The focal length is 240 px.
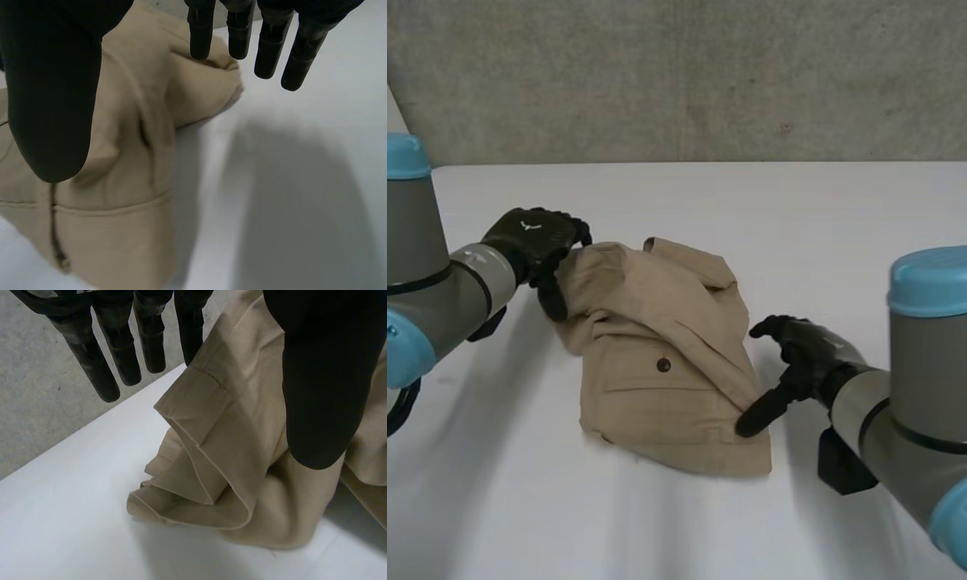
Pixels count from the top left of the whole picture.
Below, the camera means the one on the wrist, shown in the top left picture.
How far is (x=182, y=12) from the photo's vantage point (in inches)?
27.48

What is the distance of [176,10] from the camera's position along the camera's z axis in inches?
27.56

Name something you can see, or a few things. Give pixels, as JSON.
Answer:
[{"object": "shorts", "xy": [115, 199]}]
